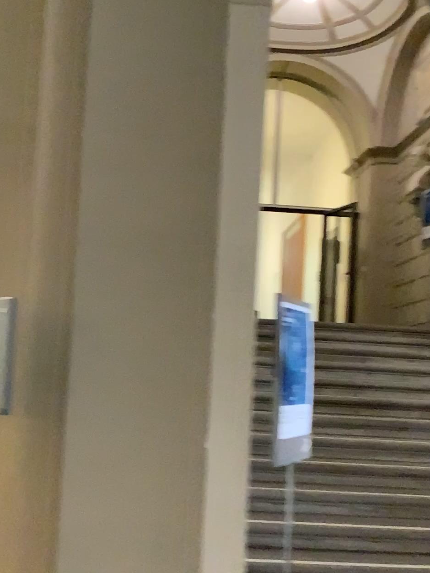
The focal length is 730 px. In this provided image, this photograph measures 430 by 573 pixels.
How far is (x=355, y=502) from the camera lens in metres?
4.77

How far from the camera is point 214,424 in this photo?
8.98ft

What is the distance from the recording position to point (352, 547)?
4.30 m

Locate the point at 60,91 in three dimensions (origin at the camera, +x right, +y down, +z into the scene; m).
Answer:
(-0.62, -0.78, 2.93)

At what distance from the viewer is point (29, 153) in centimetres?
311

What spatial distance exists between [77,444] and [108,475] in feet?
0.52

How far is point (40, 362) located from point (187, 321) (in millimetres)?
604

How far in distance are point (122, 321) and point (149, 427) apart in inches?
16.0

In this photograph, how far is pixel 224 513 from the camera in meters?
2.75

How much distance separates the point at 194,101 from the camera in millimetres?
2828

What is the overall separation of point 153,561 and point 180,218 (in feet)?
4.16

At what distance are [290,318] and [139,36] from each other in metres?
1.33

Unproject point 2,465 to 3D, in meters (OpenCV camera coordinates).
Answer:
(-0.88, 0.74, 2.96)

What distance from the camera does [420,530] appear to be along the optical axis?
14.8 feet

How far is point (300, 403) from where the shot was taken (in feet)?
10.8

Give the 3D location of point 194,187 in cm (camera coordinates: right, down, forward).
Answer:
(-8, -37, 279)

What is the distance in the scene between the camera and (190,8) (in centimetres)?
288

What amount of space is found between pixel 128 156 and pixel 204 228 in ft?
1.30
